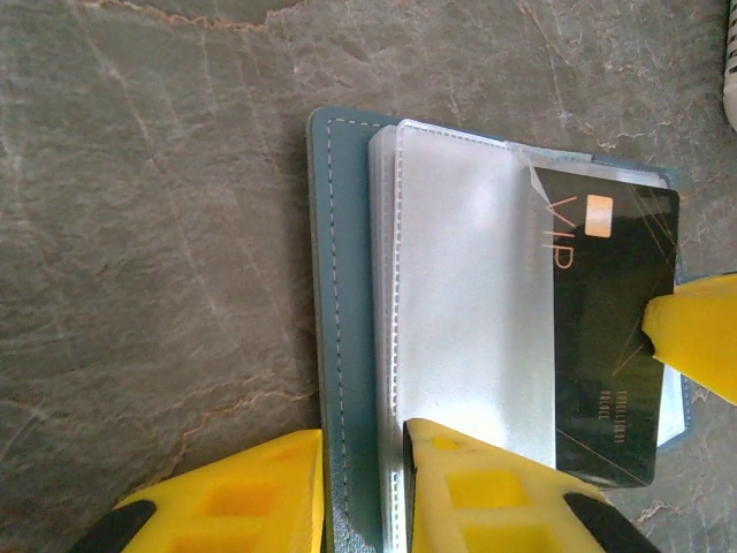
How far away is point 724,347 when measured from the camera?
11.1 centimetres

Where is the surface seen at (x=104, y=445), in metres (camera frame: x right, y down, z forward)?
(-0.043, 0.028, 0.074)

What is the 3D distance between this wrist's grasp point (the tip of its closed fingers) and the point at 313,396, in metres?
0.015

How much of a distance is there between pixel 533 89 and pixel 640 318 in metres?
0.077

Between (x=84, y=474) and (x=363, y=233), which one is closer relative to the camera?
(x=84, y=474)

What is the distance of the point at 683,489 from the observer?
0.178m

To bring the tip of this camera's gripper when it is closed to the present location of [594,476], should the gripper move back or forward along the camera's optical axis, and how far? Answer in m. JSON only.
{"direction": "forward", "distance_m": 0.031}

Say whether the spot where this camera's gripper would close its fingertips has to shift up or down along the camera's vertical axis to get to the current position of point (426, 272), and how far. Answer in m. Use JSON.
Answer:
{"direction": "up", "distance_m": 0.036}

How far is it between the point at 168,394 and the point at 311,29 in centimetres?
8.2

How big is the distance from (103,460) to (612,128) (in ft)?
0.608

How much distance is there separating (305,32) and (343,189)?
3.8 cm

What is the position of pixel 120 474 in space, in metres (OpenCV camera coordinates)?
(-0.041, 0.033, 0.075)

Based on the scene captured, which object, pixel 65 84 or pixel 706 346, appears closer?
pixel 65 84

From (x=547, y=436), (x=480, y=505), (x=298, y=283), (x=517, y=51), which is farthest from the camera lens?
(x=517, y=51)

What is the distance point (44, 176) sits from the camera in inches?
2.85

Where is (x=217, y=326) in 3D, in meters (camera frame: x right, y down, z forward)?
(-0.028, 0.009, 0.086)

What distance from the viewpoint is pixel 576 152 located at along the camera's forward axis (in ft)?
0.500

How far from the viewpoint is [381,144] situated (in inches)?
3.66

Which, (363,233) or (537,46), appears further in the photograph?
(537,46)

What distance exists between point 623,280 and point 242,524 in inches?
4.51

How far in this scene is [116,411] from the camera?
76 millimetres

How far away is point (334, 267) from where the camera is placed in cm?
9.3

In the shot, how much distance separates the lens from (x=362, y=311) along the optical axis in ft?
0.312

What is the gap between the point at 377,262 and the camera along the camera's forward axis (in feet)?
0.312

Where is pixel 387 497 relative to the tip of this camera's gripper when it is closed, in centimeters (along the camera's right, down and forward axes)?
(0.4, 1.1, 0.1)

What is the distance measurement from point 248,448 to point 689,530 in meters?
0.188

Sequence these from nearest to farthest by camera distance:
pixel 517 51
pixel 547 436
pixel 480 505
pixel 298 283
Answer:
pixel 480 505 → pixel 298 283 → pixel 547 436 → pixel 517 51
